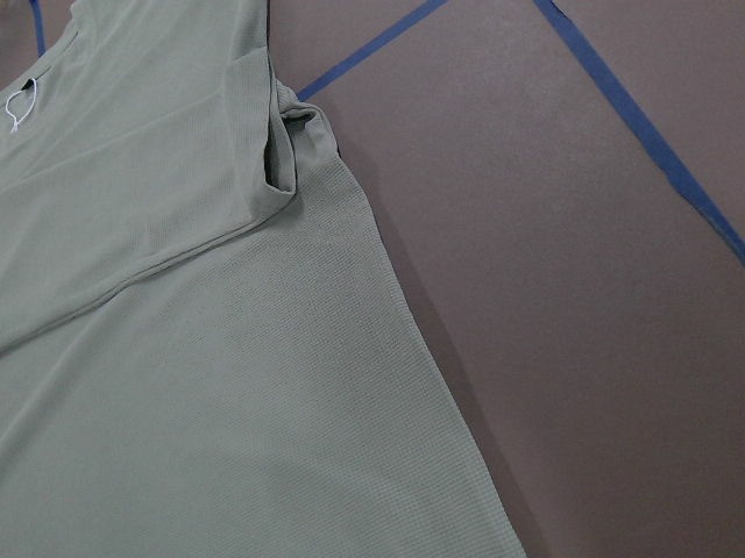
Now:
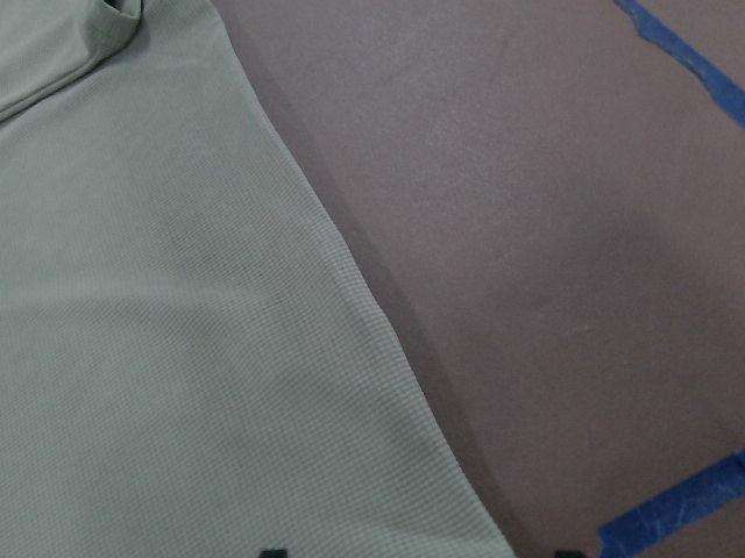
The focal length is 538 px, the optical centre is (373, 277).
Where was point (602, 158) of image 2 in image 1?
[719, 430]
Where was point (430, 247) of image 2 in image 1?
[558, 479]
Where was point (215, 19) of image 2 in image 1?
[363, 202]
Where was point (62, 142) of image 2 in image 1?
[233, 296]
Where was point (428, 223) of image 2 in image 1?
[558, 457]
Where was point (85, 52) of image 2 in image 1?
[249, 216]
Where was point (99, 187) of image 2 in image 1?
[268, 350]
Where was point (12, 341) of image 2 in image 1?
[207, 477]
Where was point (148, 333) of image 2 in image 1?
[319, 500]
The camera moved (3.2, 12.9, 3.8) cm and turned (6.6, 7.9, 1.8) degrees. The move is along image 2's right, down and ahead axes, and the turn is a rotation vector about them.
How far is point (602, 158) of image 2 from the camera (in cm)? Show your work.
Match in image 1: (719, 430)
Lens distortion: small
With the camera's turn undone = (719, 430) rotated by (-6.6, -7.9, -1.8) degrees = (638, 475)
Disparity in y = 475 − 158 = 317 px
Pixels from centre = 475 − 277 = 198 px
Depth = (focal length × move down − pixels from centre × move ahead) / disparity = (538 × 12.9 − 198 × 3.8) / 317 = (6940.2 − 752.4) / 317 = 6187.8 / 317 = 19.5 cm
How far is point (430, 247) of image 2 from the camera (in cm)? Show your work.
Match in image 1: (558, 479)
Lens distortion: small
With the camera's turn undone = (558, 479) rotated by (-6.6, -7.9, -1.8) degrees = (493, 539)
Disparity in y = 539 − 247 = 292 px
Pixels from centre = 539 − 277 = 262 px
Depth = (focal length × move down − pixels from centre × move ahead) / disparity = (538 × 12.9 − 262 × 3.8) / 292 = (6940.2 − 995.6) / 292 = 5944.6 / 292 = 20.4 cm
